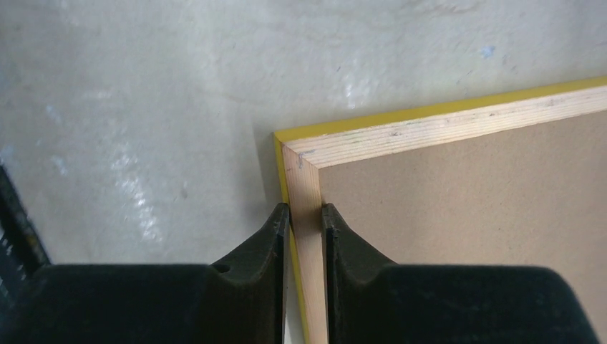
Please tell me the depth of pixel (172,99) as seen from the camera.
About 13.0 centimeters.

Please tell me the depth of pixel (153,148) as seen from the camera.
About 13.4 centimeters.

Please tell me the depth of pixel (439,216) as seen from the camera.
About 17.8 centimeters.

Please tell me the depth of pixel (426,214) as seen from the camera.
About 17.5 centimeters.

